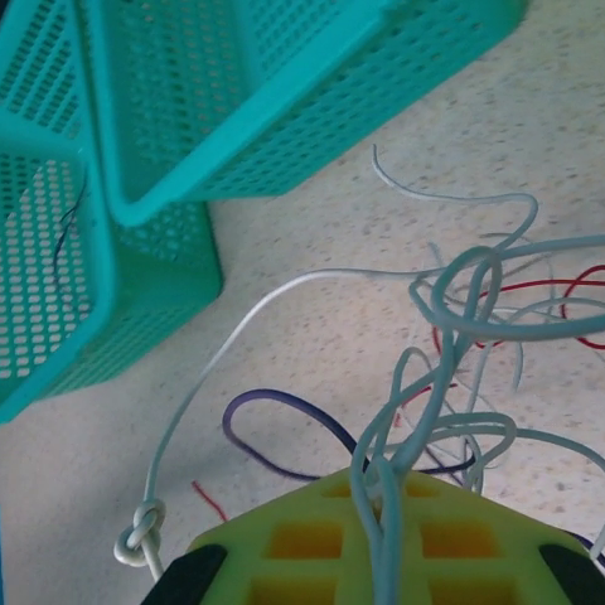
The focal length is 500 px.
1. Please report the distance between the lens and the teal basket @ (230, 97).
0.357 meters.
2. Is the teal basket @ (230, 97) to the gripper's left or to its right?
Left.
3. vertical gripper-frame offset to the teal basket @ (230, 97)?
0.051 meters up.
